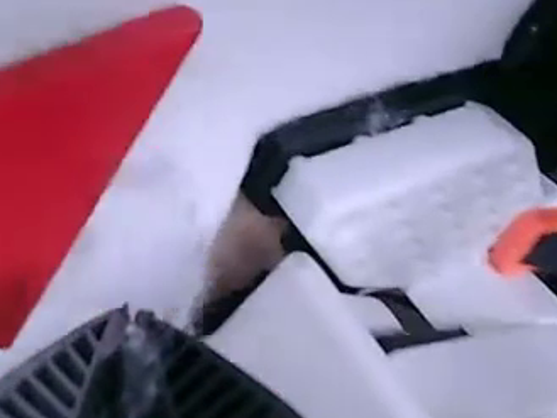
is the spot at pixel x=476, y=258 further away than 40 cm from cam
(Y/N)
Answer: N
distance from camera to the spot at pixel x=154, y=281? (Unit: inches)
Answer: approximately 6.5 in
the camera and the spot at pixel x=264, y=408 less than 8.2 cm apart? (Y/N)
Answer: N
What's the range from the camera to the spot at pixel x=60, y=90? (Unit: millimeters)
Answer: approximately 114 mm
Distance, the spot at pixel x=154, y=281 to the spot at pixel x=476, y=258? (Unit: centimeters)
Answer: approximately 7.9 cm
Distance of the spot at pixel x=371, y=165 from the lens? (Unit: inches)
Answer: approximately 6.3 in
